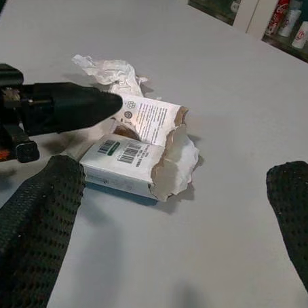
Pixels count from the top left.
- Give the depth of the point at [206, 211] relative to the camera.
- The point at [206, 211] sits 22.2 centimetres from the camera.
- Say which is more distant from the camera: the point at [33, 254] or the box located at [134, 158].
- Out of the point at [33, 254] and the box located at [134, 158], the one further from the camera is the box located at [134, 158].
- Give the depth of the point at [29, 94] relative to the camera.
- The z-distance from the camera to the point at [29, 94] is 18.8 centimetres.
